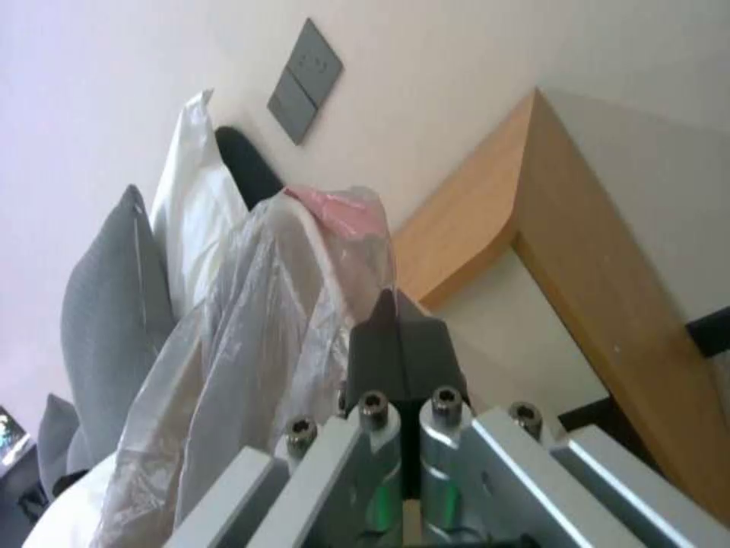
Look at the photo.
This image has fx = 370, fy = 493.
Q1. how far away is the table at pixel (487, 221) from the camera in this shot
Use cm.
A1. Maybe 34.6cm.

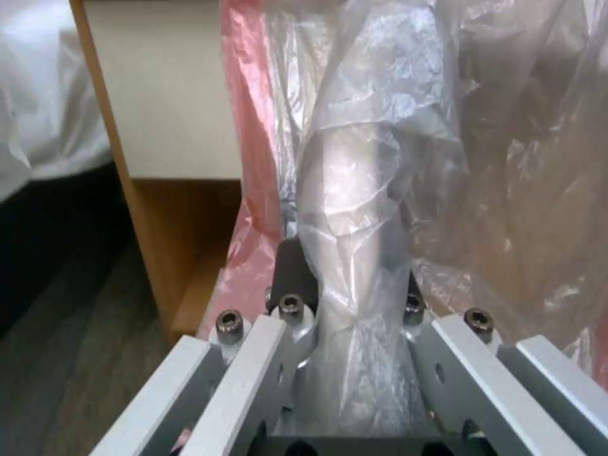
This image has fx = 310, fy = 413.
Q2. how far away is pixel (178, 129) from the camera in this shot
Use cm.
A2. Maybe 34.7cm.

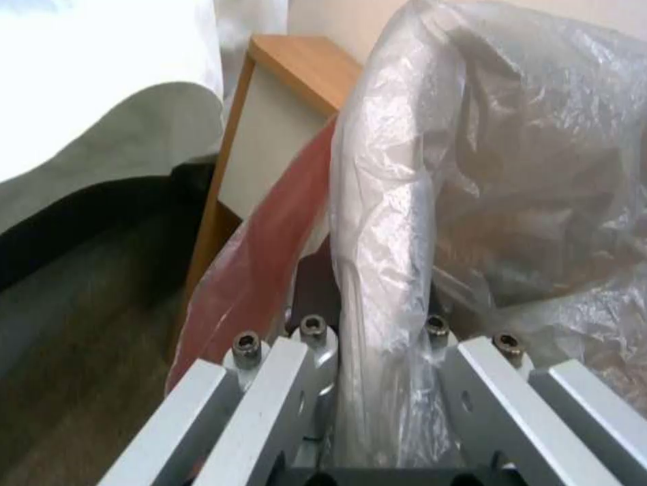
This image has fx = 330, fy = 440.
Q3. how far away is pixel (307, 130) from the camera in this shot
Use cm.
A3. Maybe 37.6cm.

